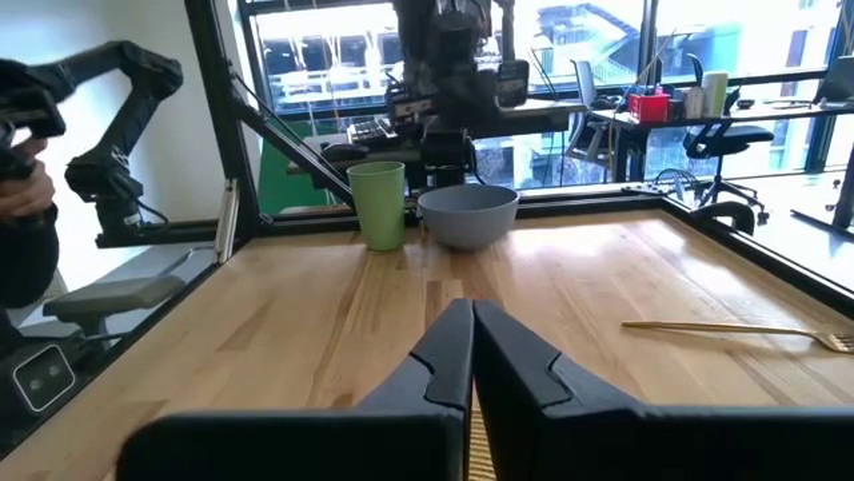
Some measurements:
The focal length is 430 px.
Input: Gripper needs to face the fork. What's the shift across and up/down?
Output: 0.338 meters right, then 0.159 meters down
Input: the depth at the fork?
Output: 0.377 meters
